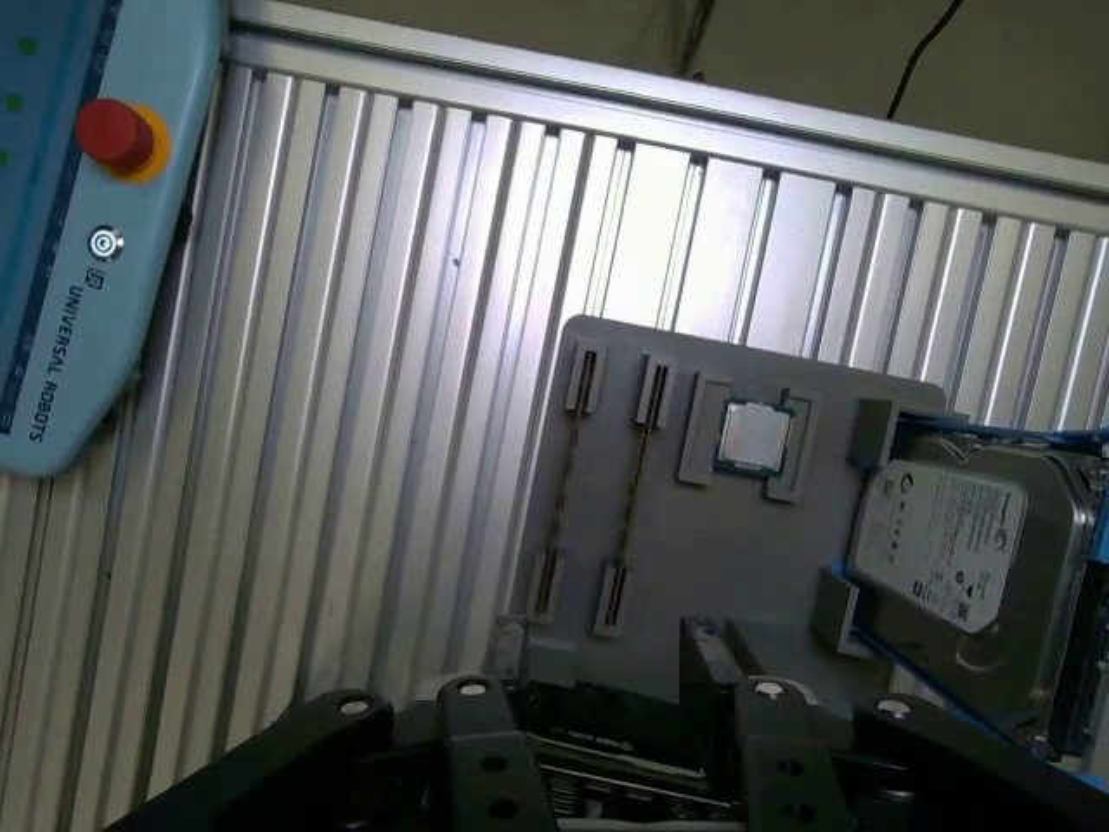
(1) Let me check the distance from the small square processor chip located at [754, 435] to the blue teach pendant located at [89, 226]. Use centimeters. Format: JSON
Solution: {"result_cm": 34.3}
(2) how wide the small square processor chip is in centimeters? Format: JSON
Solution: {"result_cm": 3.3}
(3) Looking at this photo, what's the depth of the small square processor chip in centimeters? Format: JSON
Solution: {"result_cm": 34.8}
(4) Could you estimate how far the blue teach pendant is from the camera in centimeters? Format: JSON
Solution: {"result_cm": 32.8}
